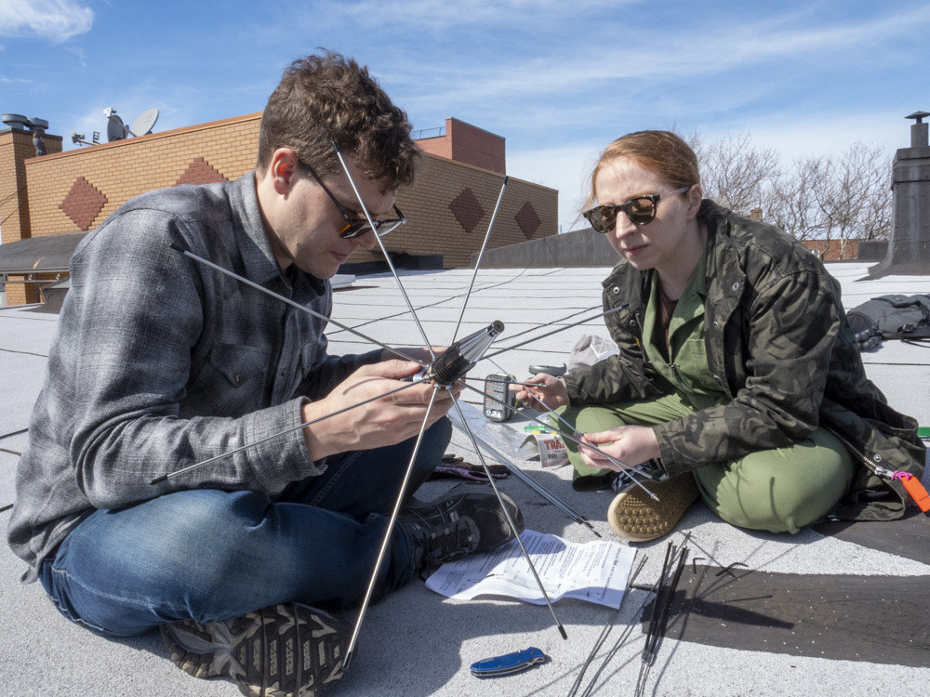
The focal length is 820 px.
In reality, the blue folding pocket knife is 0.03 m wide.
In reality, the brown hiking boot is 0.09 m wide.
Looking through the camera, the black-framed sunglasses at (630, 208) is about 1.42 m away.
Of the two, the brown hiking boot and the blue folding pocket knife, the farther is the brown hiking boot.
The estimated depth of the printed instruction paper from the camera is 1.31 m.
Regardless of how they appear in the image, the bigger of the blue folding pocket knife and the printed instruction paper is the printed instruction paper.
